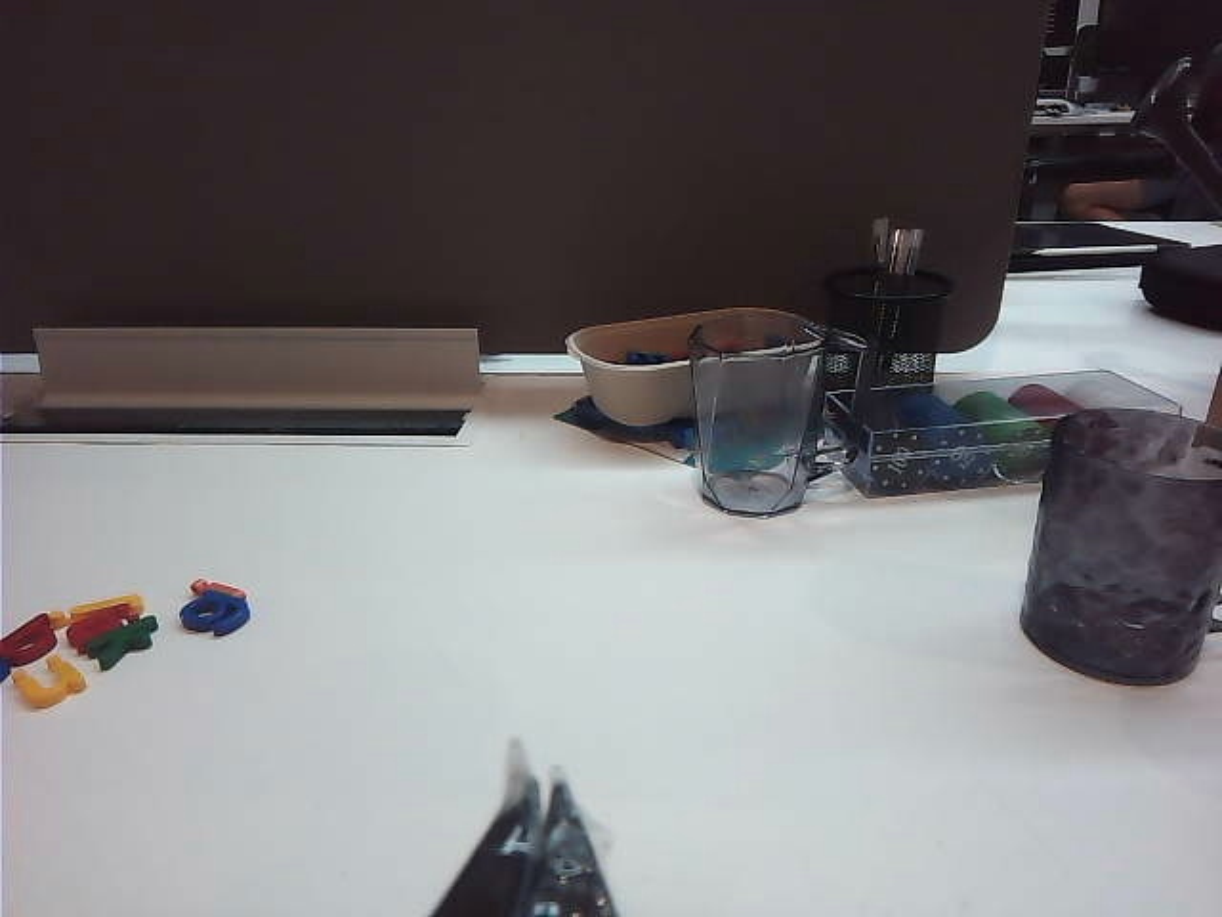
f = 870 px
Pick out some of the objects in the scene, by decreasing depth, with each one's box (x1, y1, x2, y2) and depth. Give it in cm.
- dark partition panel: [0, 0, 1043, 352]; 66.5 cm
- black mesh pen holder: [825, 267, 953, 390]; 61.0 cm
- beige plastic bowl: [565, 308, 789, 426]; 58.7 cm
- clear plastic tray: [829, 371, 1180, 497]; 52.3 cm
- clear glass mug: [689, 309, 867, 518]; 47.3 cm
- clear glass mug: [1020, 409, 1222, 684]; 35.4 cm

